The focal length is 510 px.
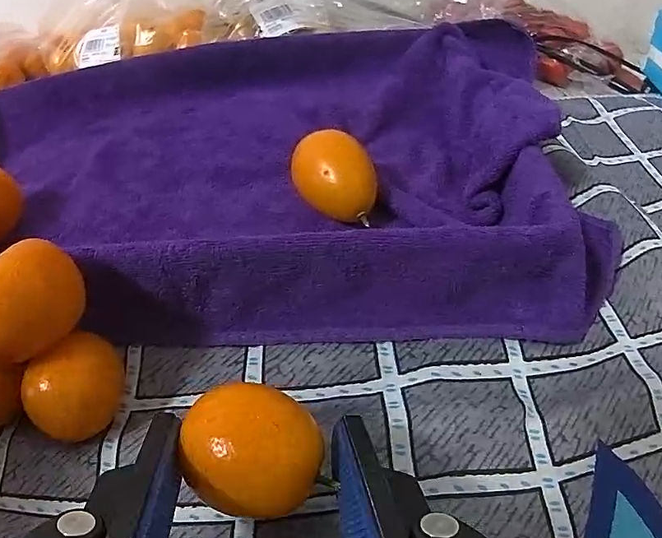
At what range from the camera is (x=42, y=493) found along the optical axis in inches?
4.81

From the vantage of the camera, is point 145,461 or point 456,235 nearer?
point 145,461

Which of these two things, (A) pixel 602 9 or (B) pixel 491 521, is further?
(A) pixel 602 9

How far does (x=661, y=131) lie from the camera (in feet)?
0.80

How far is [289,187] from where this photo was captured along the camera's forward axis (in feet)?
0.72

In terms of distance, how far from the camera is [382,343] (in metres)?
0.16

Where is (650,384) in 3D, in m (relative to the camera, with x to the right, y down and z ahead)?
(0.103, 0.034, 0.134)

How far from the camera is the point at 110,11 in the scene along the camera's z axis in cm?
36.9

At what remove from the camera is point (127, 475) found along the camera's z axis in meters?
0.08

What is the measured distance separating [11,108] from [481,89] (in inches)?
12.06

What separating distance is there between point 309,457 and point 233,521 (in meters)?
0.04

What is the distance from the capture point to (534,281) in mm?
148

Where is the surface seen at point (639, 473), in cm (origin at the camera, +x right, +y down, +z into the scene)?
(9.0, 5.5, 11.6)

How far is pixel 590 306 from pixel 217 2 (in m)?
0.36

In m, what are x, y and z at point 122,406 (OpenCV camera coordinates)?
(-0.066, 0.044, 0.147)

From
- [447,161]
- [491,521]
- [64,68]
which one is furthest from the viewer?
[64,68]

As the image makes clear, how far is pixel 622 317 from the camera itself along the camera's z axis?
159mm

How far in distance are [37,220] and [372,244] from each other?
17.4 centimetres

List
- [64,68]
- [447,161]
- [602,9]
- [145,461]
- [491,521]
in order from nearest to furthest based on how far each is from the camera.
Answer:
1. [145,461]
2. [491,521]
3. [447,161]
4. [602,9]
5. [64,68]

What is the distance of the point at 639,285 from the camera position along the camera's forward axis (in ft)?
0.54

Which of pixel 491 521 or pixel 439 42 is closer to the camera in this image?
pixel 491 521

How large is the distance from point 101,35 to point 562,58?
1.205ft

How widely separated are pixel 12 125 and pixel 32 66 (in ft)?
0.53
